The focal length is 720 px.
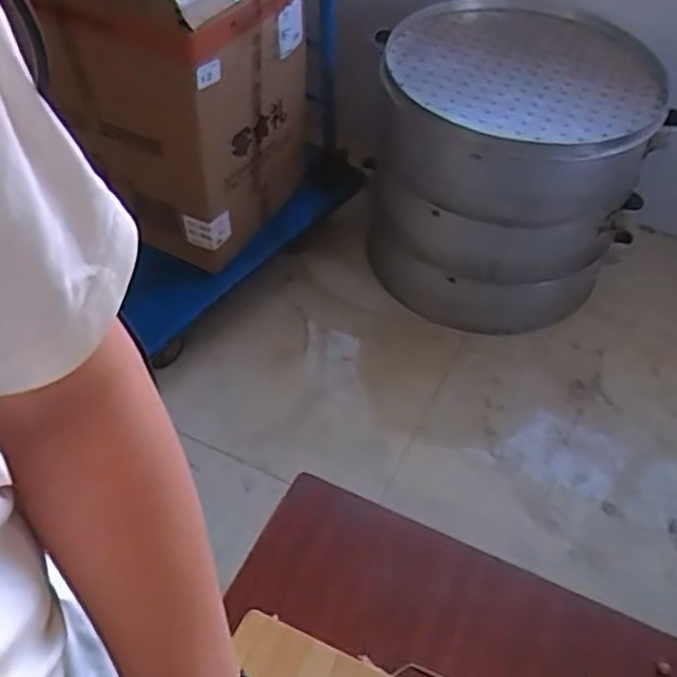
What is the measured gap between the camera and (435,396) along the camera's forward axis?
1732 mm

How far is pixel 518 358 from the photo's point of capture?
6.054 feet

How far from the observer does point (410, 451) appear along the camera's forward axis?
5.487 ft

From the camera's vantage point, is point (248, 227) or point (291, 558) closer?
point (291, 558)

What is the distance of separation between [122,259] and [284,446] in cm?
144.0

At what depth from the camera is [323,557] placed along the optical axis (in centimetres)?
57.9

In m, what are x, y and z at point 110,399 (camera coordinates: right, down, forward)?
(-0.108, 0.029, 0.345)

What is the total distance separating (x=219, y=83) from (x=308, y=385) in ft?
2.451

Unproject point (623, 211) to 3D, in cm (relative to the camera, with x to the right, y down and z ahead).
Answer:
(70.0, -31.3, 176.1)

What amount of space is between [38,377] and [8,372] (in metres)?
0.013

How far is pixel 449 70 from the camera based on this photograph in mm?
1760

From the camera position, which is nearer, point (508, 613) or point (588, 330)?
point (508, 613)

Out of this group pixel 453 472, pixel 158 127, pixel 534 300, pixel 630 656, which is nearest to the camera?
pixel 630 656

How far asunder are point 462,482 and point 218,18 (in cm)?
106.9

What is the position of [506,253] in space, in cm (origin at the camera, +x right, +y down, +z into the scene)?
(38.9, -19.7, 166.1)

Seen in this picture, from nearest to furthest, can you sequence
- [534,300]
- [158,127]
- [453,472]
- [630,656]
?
[630,656] → [158,127] → [453,472] → [534,300]

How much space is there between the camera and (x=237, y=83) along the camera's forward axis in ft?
4.707

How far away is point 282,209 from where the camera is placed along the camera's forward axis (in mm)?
1741

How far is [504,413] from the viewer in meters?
1.708

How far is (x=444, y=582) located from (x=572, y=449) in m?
1.183

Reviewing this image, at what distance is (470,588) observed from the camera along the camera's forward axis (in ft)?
1.878

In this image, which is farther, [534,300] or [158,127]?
[534,300]

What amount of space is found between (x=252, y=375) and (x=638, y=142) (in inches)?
41.09
